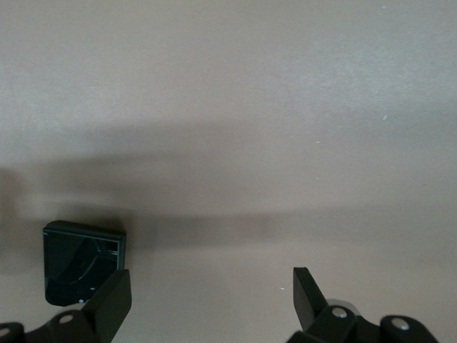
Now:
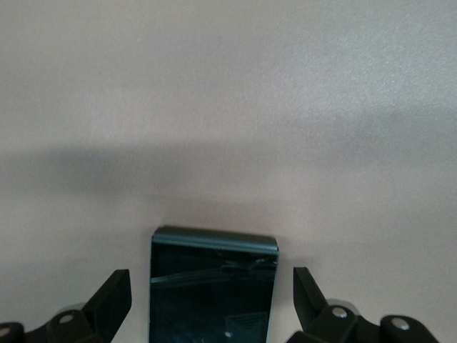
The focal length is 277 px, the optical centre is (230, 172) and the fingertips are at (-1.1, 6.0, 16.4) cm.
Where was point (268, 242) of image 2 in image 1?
[116, 234]
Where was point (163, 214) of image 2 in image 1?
[57, 211]
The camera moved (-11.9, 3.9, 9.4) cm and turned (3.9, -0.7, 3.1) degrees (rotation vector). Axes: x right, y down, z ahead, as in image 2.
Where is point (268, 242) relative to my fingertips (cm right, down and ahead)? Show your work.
In image 1: (116, 234)
Lens distortion: small
Corrected for the turn = (116, 234) rotated by (-3.9, 0.7, -3.1) degrees = (122, 260)
Parallax in x = 122 − 268 = -146 px
Pixels from centre = 122 − 230 = -108 px
Depth = (focal length × move right − pixels from centre × move ahead) ÷ parallax = (277 × (-11.9) − (-108) × 9.4) ÷ (-146) = (-3296.3 − (-1015.2)) ÷ (-146) = -2281.1 ÷ (-146) = 15.6 cm
Right of the camera = (x − centre x) × depth ÷ focal length = (268 − 230) × 15.6 ÷ 277 = 2.1 cm
Down from the camera = (y − centre y) × depth ÷ focal length = (242 − 172) × 15.6 ÷ 277 = 3.9 cm
Offset = (right, down, depth) − fingertips = (2.1, 3.9, 15.6) − (-1.1, 6.0, 16.4) = (3.2, -2.1, -0.8) cm
If I closed now, would that point be between the fingertips? no
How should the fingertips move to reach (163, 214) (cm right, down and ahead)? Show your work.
In image 1: (57, 211)
Lens distortion: small
Corrected for the turn = (57, 211) rotated by (-3.9, 0.7, -3.1) degrees = (62, 239)
Parallax in x = 62 − 163 = -101 px
Pixels from centre = 62 − 230 = -168 px
Depth = (focal length × move right − pixels from centre × move ahead) ÷ parallax = (277 × (-11.9) − (-168) × 9.4) ÷ (-101) = (-3296.3 − (-1579.2)) ÷ (-101) = -1717.1 ÷ (-101) = 17.0 cm
Right of the camera = (x − centre x) × depth ÷ focal length = (163 − 230) × 17.0 ÷ 277 = -4.1 cm
Down from the camera = (y − centre y) × depth ÷ focal length = (214 − 172) × 17.0 ÷ 277 = 2.6 cm
Offset = (right, down, depth) − fingertips = (-4.1, 2.6, 17.0) − (-1.1, 6.0, 16.4) = (-3.0, -3.4, 0.6) cm
If I closed now, would that point be between the fingertips? no
